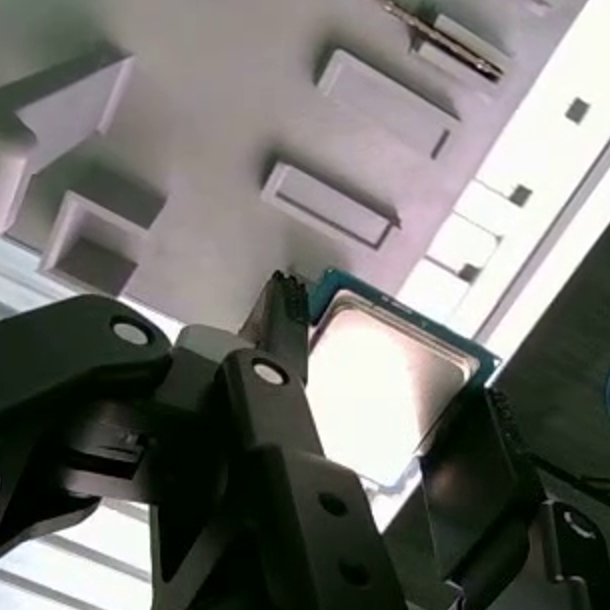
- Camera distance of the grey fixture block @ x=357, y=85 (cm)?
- It's about 30.1 centimetres away.
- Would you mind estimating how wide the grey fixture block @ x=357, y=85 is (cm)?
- 1.7 centimetres, roughly.
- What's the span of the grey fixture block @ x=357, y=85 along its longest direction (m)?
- It measures roughly 0.056 metres.
